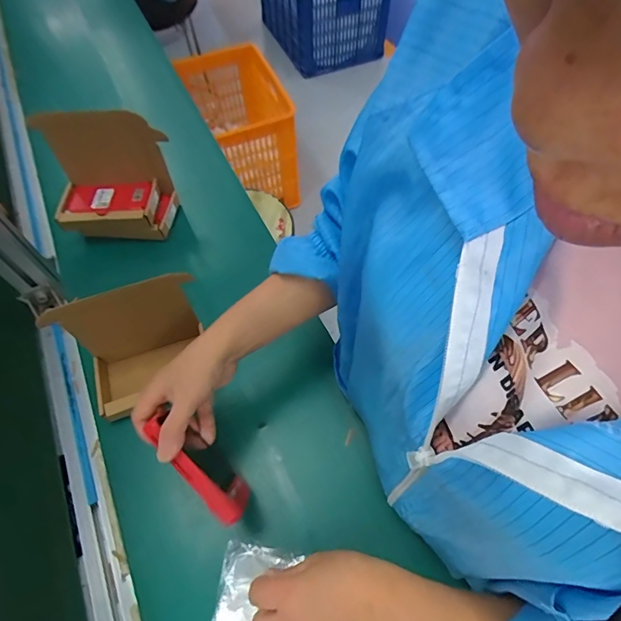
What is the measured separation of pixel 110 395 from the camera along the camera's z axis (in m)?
0.513

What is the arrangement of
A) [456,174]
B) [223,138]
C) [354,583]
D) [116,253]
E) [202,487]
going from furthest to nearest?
[223,138], [116,253], [202,487], [354,583], [456,174]

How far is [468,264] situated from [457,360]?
0.045 metres

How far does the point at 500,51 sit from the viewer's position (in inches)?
7.15

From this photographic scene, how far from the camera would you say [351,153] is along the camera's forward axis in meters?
0.332

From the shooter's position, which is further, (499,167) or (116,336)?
(116,336)

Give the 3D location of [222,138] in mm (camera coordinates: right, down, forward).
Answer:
(-320, -624, 1544)

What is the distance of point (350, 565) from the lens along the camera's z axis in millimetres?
350

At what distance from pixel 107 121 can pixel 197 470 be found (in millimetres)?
482

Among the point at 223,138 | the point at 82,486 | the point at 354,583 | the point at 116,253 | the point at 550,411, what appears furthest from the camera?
the point at 223,138

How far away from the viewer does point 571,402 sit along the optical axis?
16.6cm

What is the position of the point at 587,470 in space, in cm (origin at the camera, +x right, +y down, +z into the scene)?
(9.8, 5.7, 15.1)

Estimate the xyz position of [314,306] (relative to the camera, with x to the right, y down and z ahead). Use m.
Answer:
(0.004, -0.004, 0.426)

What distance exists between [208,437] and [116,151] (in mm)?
453

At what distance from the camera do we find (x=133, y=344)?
0.521m

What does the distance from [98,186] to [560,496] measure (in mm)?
725

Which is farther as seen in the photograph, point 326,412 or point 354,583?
point 326,412

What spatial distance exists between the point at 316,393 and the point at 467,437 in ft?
1.122

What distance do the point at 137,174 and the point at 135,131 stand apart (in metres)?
0.087

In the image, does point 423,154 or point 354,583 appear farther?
point 354,583

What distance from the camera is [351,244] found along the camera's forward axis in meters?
0.305

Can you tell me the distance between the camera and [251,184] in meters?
1.696

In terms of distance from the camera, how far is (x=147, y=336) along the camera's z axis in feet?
1.716
